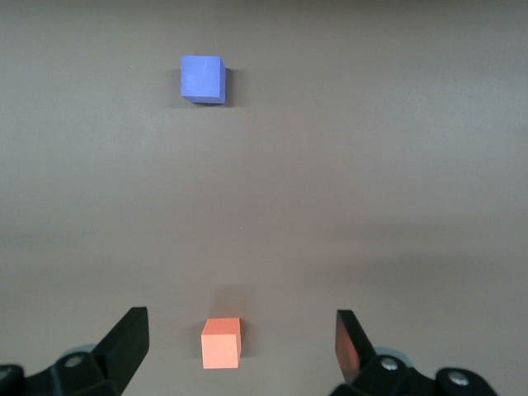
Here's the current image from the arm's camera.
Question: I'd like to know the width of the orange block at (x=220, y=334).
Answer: Around 2.6 inches.

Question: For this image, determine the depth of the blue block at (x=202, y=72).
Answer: Around 18.7 inches.

